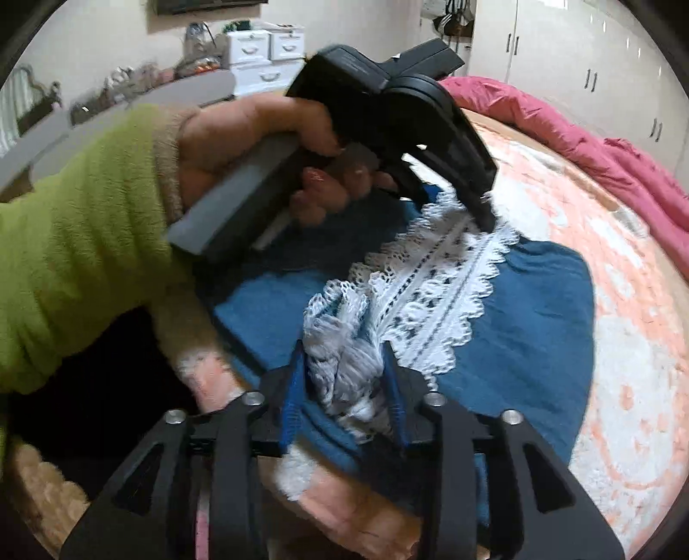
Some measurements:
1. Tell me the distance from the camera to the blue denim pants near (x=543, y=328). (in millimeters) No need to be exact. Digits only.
137
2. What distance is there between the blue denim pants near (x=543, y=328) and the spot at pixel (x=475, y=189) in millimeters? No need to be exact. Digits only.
106
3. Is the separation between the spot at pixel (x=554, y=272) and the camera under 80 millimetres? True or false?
false
